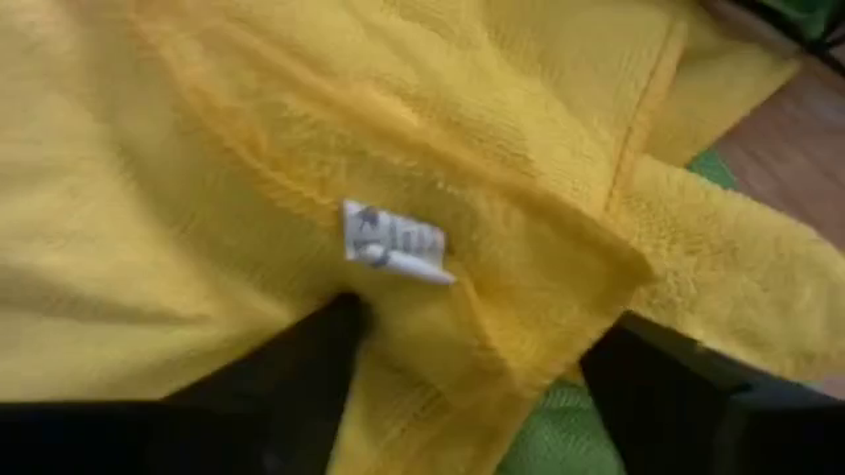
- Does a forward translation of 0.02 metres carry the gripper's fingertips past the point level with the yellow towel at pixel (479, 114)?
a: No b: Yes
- b
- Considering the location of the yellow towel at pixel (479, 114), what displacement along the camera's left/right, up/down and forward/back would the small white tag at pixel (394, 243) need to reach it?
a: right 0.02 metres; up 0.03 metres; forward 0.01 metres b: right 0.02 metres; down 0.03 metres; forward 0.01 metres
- a
